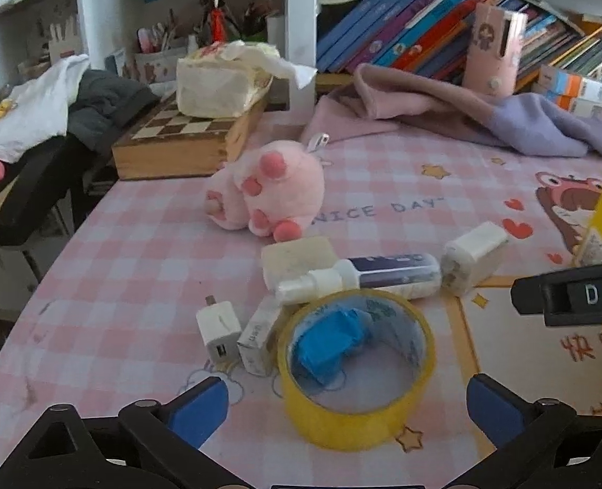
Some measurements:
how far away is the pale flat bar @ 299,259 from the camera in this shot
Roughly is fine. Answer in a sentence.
The camera sees the pale flat bar @ 299,259 at a depth of 279 mm.

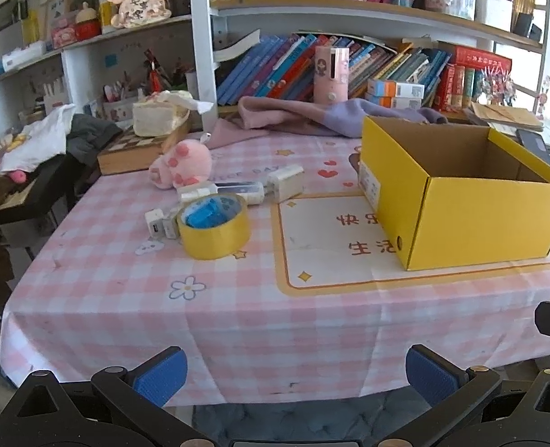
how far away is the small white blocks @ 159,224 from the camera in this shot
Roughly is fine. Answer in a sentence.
The camera sees the small white blocks @ 159,224 at a depth of 428 mm.

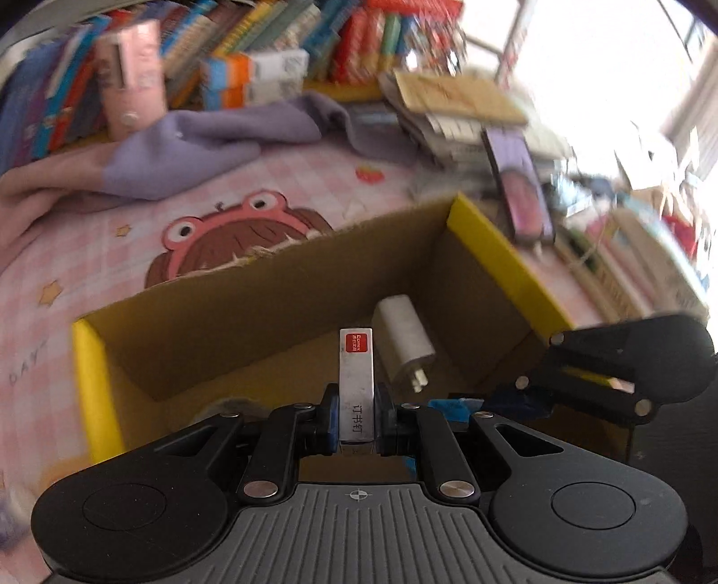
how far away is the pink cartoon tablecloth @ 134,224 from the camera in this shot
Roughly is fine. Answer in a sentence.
The camera sees the pink cartoon tablecloth @ 134,224 at a depth of 298 mm.

